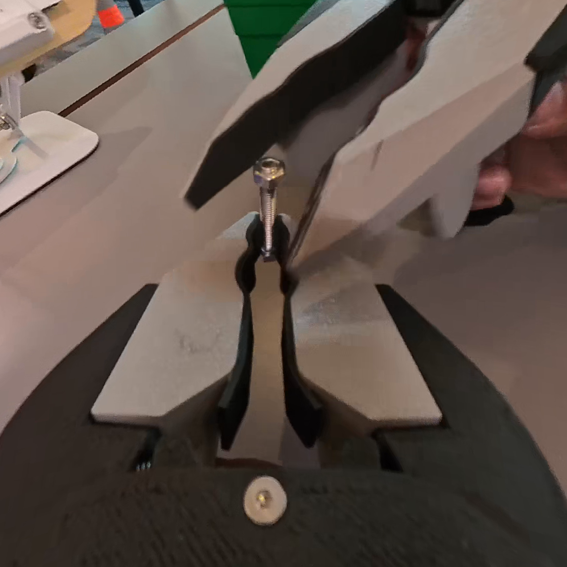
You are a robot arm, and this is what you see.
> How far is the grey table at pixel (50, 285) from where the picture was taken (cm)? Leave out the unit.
25.3
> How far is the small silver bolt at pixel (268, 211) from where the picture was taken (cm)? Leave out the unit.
11.8
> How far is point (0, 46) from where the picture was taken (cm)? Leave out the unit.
22.8
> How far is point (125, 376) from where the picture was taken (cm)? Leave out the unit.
7.2
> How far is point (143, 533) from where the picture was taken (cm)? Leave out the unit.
4.9
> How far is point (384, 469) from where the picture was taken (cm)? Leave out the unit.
6.5
